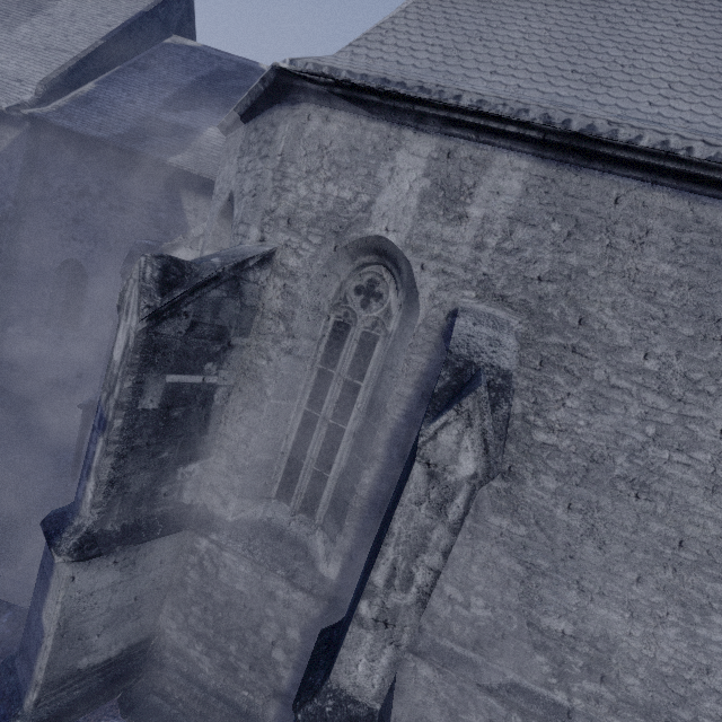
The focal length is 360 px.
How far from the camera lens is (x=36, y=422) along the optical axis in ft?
30.7

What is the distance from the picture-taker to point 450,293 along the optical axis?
148 inches

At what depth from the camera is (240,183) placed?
484 centimetres

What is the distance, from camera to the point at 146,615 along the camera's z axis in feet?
15.2

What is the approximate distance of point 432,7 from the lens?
16.0 ft

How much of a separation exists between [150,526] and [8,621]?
301cm

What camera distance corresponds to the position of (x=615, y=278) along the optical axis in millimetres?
3375

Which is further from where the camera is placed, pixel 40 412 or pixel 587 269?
pixel 40 412

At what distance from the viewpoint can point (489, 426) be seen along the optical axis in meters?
2.59

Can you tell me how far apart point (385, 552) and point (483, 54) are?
17.6 feet

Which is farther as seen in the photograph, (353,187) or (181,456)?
(181,456)

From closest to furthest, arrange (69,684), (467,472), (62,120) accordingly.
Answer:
(467,472) < (69,684) < (62,120)

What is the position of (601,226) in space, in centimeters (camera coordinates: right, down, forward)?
(225, -126, 337)

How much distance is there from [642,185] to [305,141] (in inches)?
133

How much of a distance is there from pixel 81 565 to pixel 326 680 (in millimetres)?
2732

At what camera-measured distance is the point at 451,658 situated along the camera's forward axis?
391cm

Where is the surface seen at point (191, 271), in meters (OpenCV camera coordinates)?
(-1.77, -0.93, 3.76)

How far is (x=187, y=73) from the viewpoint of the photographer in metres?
11.0

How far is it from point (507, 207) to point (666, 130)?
4.67ft

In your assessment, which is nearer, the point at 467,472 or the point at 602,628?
the point at 467,472

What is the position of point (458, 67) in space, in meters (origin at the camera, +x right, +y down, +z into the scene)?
(1.09, -3.28, 4.03)

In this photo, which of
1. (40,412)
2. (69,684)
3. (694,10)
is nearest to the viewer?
(69,684)

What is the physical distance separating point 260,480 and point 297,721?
2.33 m
